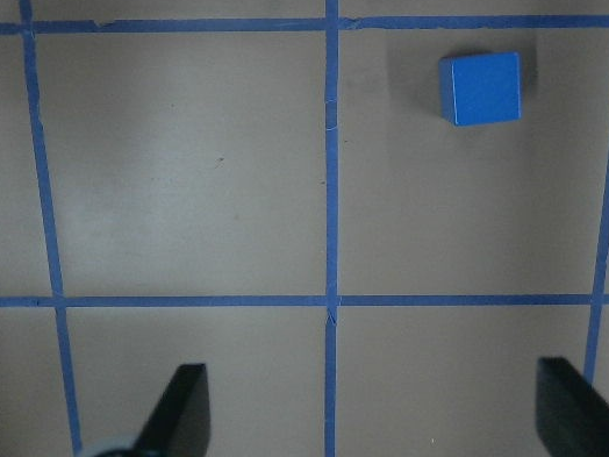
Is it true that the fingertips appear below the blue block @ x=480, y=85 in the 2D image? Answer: Yep.
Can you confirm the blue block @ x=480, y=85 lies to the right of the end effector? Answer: Yep
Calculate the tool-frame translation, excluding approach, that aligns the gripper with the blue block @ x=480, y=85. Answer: 4in right; 4in up.
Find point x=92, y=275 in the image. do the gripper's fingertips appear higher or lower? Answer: Lower.
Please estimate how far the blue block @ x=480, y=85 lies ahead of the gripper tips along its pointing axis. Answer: 9in forward.
